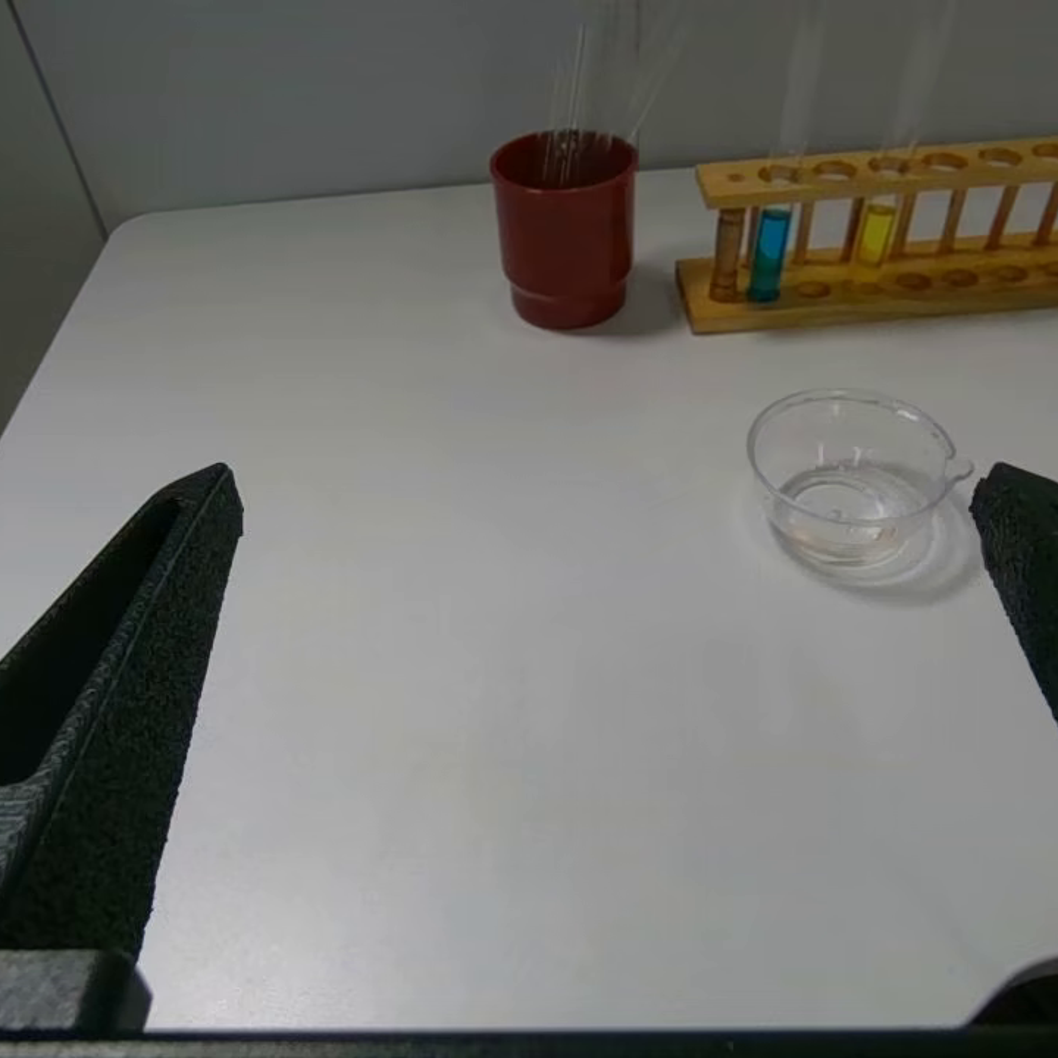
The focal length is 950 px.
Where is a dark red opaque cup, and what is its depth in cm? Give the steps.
Position in the image: (567, 215)
Endpoints: (499, 229), (632, 233)
Apparent span = √((632 − 499)² + (233 − 229)²) = 133 px
True span ≈ 7.2 cm
Depth = focal length × true span / apparent span = 950 × 7.2 / 133 = 51.4 cm
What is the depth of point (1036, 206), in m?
0.59
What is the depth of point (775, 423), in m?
0.46
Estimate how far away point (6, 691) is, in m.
0.08
